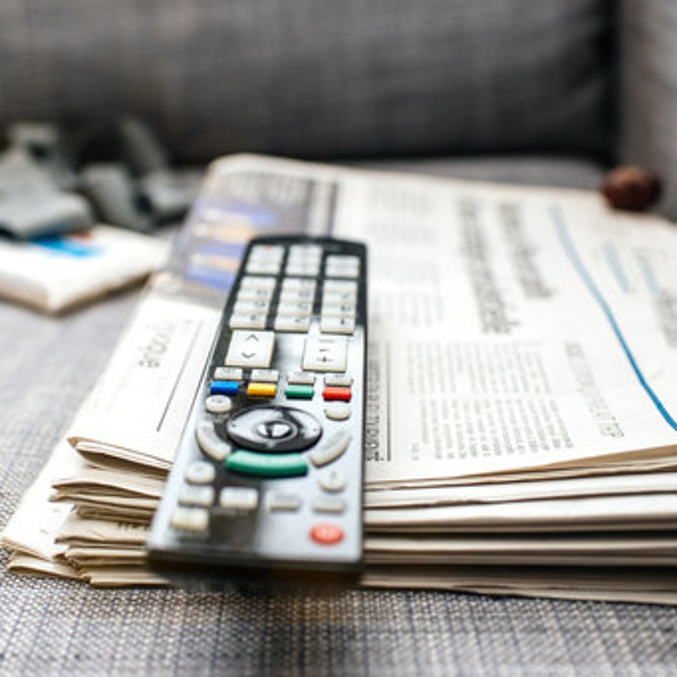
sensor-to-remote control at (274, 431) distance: 36 centimeters
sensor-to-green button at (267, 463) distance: 34 centimeters
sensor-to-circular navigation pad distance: 36 centimeters
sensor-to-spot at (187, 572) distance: 32 centimeters
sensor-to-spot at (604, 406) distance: 40 centimeters
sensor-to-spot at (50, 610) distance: 35 centimeters
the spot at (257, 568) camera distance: 32 centimeters
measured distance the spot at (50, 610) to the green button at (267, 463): 7 centimeters
